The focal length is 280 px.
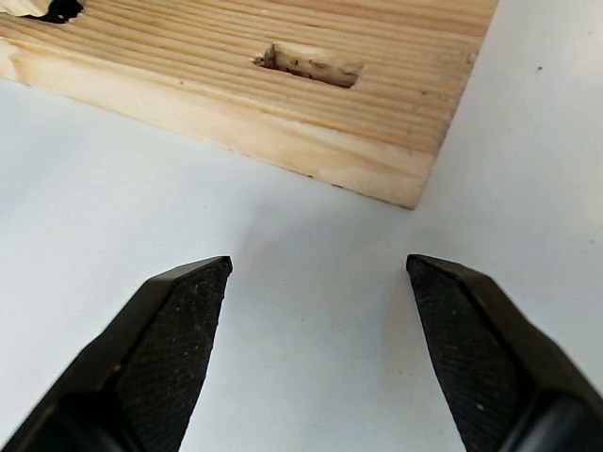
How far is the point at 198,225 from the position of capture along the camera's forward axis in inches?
4.65

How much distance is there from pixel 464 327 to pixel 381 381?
0.115 feet

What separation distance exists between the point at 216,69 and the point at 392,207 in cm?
8.9

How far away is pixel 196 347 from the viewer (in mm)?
77

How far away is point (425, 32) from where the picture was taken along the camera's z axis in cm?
11.1

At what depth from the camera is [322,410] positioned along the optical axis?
0.087 metres

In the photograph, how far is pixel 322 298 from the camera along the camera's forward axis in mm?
101

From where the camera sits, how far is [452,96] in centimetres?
9.6

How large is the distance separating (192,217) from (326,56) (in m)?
0.084

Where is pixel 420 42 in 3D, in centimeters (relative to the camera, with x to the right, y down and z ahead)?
(4.2, -7.7, 10.9)

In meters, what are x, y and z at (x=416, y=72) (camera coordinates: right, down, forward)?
(0.038, -0.062, 0.103)

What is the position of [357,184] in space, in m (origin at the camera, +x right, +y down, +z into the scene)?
(0.019, -0.024, 0.113)

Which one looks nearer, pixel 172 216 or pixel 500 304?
pixel 500 304

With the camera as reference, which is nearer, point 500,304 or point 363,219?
point 500,304

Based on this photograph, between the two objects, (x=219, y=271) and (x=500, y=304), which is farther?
(x=219, y=271)

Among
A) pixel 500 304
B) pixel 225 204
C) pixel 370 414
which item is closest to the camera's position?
pixel 500 304

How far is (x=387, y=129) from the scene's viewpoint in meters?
0.093

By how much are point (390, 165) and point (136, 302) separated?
0.085 meters

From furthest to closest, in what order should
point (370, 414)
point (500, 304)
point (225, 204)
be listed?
point (225, 204) > point (370, 414) > point (500, 304)

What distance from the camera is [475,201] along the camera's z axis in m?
0.111

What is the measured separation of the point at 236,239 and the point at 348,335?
56 millimetres

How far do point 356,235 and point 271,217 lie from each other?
35mm

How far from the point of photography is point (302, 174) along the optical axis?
0.409 ft
